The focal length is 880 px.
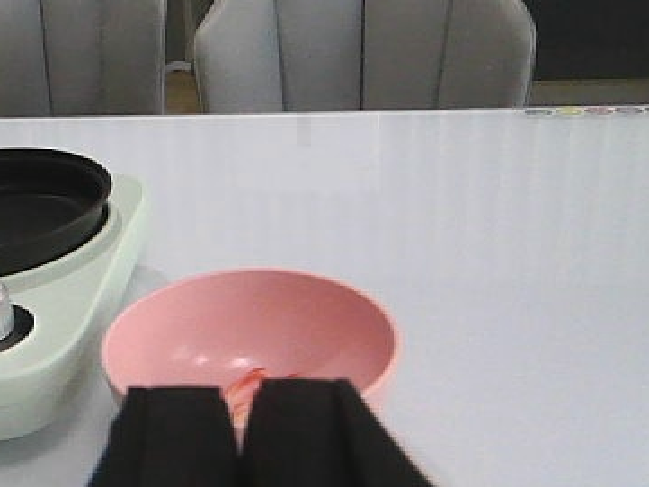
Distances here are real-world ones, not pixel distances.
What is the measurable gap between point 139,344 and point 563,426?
8.05 inches

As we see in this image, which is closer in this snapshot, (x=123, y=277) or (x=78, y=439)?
(x=78, y=439)

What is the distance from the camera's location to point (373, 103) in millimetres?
1363

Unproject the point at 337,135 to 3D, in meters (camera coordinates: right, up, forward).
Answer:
(0.012, 0.103, 0.845)

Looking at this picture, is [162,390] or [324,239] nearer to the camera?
[162,390]

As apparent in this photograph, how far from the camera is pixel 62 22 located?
68.34 inches

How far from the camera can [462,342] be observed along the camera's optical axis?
510mm

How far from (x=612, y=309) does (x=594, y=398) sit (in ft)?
0.32

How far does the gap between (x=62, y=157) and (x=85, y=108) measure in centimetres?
128.6

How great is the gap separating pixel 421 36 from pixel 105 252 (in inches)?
36.56

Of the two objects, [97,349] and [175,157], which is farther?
[175,157]

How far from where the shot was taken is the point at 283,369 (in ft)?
1.45

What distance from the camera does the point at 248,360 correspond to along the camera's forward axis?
1.460 feet

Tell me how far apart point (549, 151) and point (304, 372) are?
43.0cm

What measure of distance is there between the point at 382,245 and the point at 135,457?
533mm

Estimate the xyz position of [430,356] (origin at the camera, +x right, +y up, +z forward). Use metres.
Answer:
(0.057, -0.061, 0.496)

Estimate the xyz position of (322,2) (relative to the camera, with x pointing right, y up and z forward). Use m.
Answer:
(-0.003, 0.364, 1.334)

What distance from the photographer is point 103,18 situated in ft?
5.64

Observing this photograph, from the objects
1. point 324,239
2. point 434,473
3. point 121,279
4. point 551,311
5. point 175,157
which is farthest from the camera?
point 175,157

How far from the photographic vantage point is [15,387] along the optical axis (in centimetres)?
37.1

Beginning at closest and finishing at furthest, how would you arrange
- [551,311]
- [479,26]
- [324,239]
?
[551,311] → [324,239] → [479,26]

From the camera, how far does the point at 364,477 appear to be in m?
0.09

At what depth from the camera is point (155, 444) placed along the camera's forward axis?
9.9 cm
